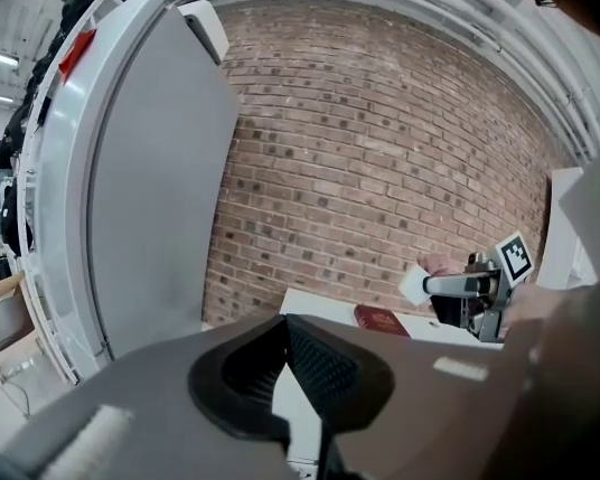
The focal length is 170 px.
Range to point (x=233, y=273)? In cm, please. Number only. 77.8
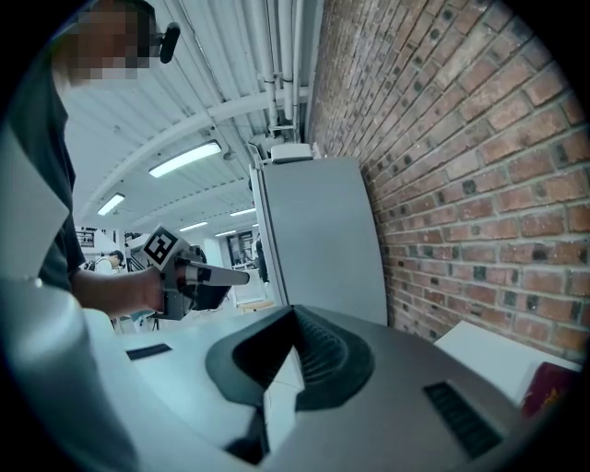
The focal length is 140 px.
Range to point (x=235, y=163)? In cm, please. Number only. 250.9
